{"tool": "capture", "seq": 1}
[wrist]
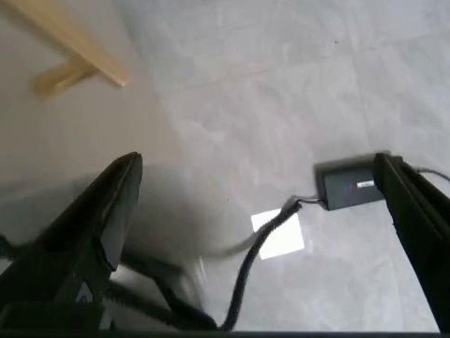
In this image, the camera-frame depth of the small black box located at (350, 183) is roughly 694 mm.
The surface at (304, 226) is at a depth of 722 mm.
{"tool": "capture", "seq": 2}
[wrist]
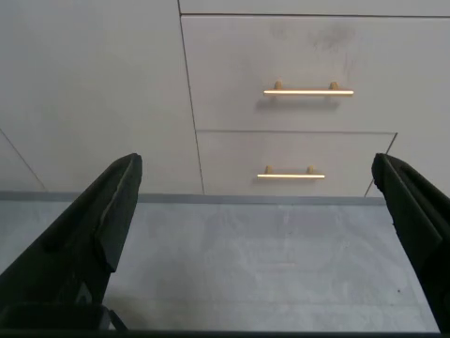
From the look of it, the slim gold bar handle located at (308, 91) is 534 mm from the camera.
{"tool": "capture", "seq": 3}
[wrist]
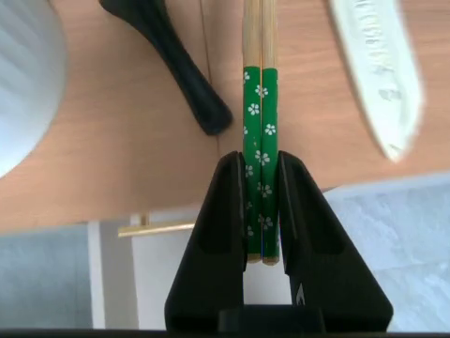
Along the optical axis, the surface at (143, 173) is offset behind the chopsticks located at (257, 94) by 68 mm.
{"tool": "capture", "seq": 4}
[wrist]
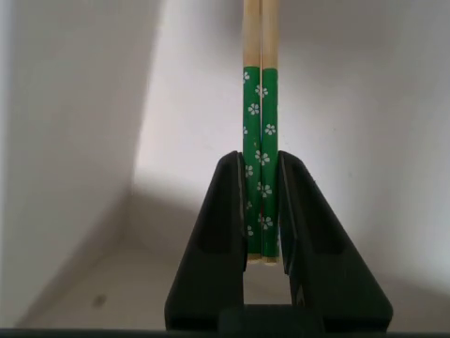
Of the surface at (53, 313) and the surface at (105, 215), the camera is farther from the surface at (105, 215).
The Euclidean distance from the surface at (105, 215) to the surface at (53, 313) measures 83 mm.
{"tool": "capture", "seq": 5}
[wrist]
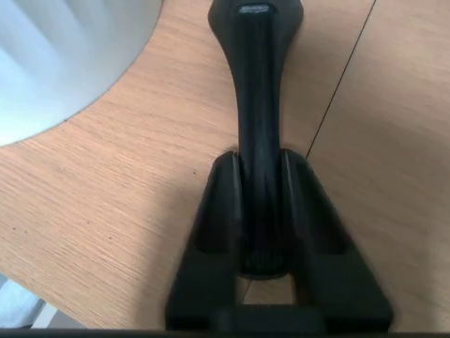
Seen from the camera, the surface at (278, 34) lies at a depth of 141 mm.
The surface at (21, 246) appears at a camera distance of 141 mm.
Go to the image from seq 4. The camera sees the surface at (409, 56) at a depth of 219 mm.
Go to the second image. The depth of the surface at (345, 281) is 685 mm.
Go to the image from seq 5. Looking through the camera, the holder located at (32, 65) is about 141 mm away.
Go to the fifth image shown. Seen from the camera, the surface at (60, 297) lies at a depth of 131 mm.
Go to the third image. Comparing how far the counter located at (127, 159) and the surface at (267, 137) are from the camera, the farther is the counter located at (127, 159).
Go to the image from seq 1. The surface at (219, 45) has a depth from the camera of 694 mm.
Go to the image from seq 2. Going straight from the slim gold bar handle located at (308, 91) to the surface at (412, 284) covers 506 mm.
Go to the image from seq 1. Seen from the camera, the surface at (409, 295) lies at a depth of 757 mm.
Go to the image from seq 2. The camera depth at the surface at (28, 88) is 562 mm.
